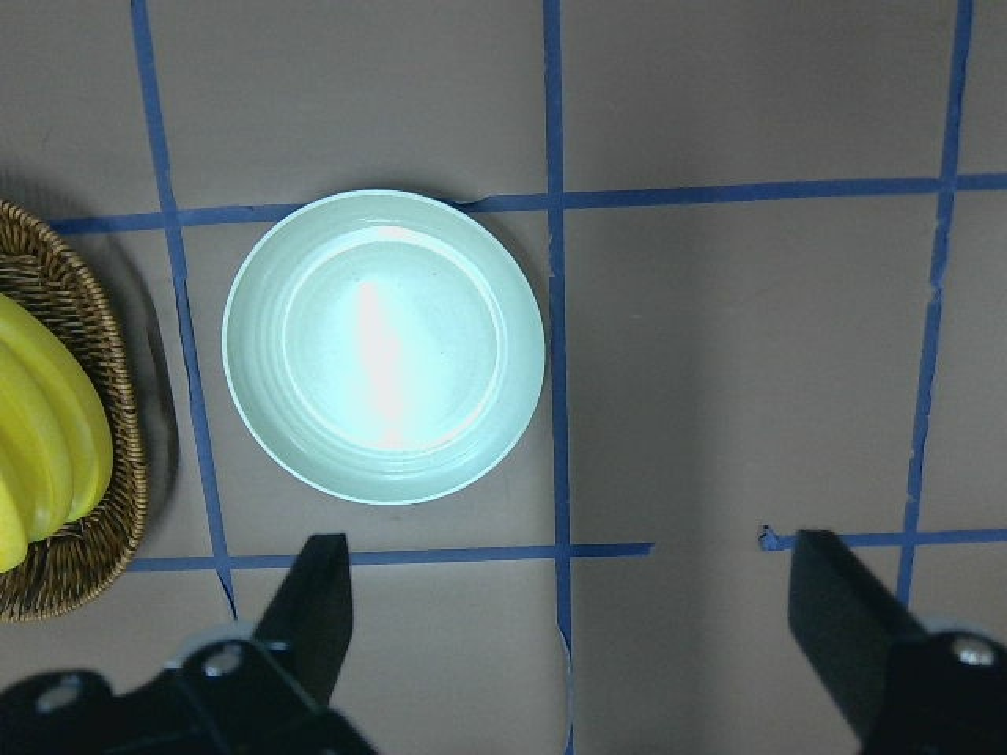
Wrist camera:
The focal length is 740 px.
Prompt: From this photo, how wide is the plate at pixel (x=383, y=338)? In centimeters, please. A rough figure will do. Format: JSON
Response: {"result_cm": 20}

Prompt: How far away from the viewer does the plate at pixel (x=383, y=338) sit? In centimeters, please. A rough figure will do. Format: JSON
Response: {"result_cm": 47}

